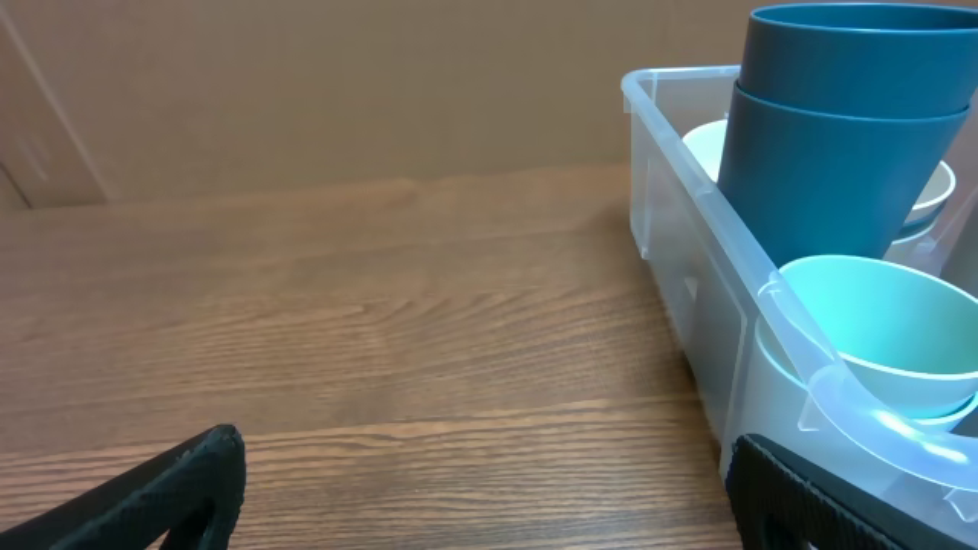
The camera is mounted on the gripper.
In my own camera frame, to point at the blue cup at [822, 177] I have to go up.
With respect to the fingers, the blue cup at [822, 177] is located on the right.
The range from the camera to the blue cup at [822, 177] is 208 mm.
